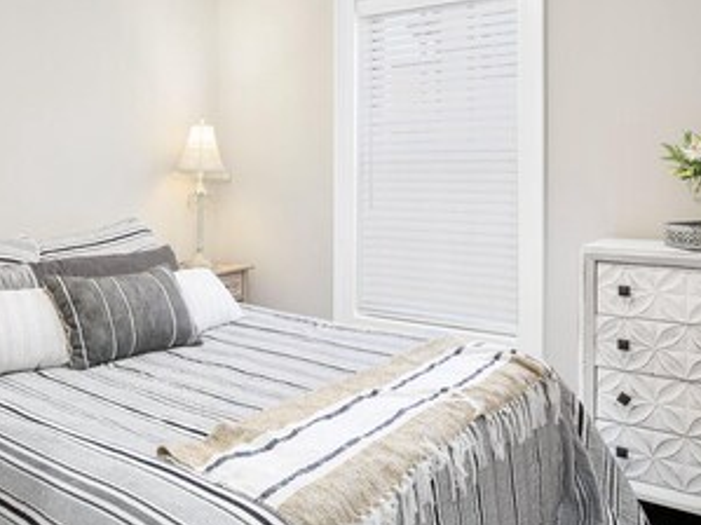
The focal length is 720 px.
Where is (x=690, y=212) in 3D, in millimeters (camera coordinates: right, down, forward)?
(1274, -212, 2990)

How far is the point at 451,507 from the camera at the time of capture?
178cm

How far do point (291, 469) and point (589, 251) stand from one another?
1608 mm

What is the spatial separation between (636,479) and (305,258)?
1867mm

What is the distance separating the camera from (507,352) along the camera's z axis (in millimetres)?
2422

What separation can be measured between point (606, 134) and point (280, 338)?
1.59 meters

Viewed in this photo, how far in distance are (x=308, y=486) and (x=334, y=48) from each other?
2.72 meters

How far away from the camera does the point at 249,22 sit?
399cm

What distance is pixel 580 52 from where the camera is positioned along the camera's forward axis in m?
3.12

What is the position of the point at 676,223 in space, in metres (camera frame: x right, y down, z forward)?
(1.20, -0.16, 2.93)

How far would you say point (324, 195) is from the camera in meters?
3.85

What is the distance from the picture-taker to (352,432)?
173 cm

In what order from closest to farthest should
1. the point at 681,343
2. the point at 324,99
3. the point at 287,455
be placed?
1. the point at 287,455
2. the point at 681,343
3. the point at 324,99

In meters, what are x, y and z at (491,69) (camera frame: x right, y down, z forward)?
(0.63, -0.89, 3.35)

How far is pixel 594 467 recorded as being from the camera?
2412 mm

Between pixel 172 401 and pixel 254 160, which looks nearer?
pixel 172 401

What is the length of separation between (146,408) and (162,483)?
1.66 feet

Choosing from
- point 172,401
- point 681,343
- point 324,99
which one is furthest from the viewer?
point 324,99

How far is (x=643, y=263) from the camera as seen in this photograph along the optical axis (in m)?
2.64

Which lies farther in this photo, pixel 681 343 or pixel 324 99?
pixel 324 99

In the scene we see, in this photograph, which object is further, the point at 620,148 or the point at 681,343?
the point at 620,148

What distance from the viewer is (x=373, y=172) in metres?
3.75

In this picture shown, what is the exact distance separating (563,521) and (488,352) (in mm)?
564
